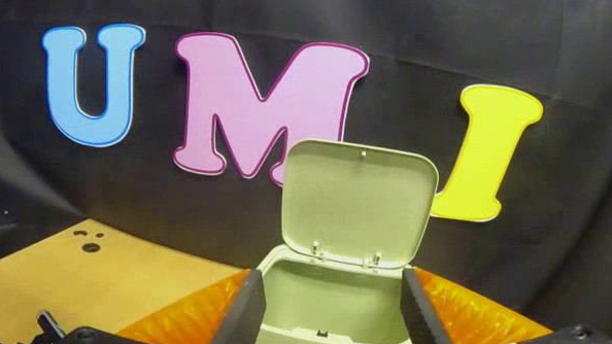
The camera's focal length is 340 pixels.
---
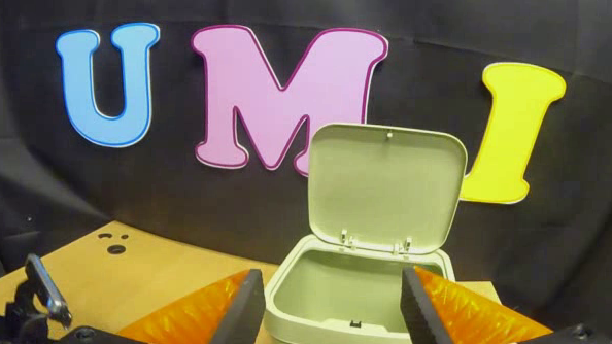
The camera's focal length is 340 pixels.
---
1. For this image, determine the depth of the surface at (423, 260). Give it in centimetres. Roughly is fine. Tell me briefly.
Approximately 40 centimetres.
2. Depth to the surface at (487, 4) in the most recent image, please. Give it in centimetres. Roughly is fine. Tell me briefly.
The camera is 41 centimetres from the surface at (487, 4) in the most recent image.
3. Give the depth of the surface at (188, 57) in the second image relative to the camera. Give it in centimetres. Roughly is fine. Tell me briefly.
55 centimetres.
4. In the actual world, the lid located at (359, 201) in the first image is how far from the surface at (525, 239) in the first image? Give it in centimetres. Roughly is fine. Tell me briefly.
Around 46 centimetres.
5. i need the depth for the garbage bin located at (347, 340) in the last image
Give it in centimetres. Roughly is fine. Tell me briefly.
27 centimetres.
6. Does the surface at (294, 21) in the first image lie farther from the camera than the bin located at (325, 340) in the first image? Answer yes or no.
Yes.
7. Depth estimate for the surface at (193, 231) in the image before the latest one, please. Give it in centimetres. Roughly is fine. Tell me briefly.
It's 75 centimetres away.
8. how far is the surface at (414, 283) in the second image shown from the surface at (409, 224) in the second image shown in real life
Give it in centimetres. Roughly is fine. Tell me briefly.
~28 centimetres
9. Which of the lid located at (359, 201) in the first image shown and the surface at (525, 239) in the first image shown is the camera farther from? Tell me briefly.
The surface at (525, 239) in the first image shown sits farther back.
